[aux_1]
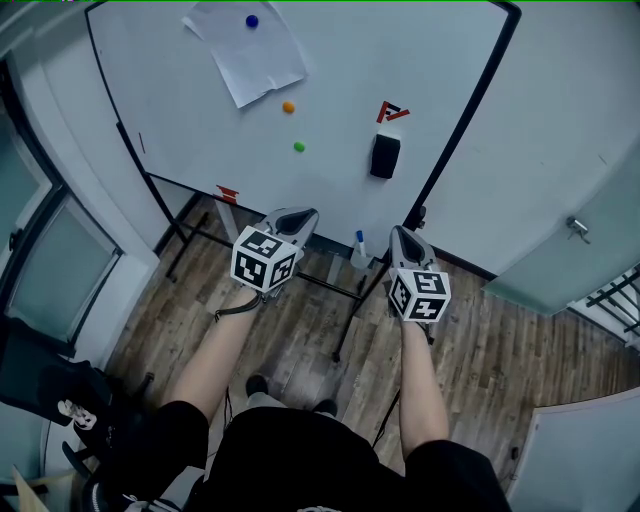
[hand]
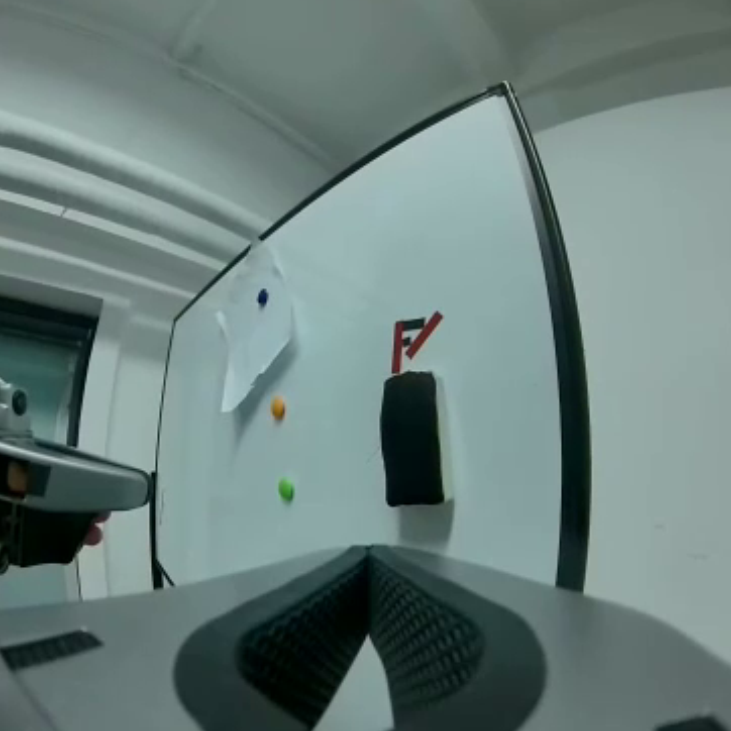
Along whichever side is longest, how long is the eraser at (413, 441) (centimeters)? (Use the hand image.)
Around 11.4 centimetres
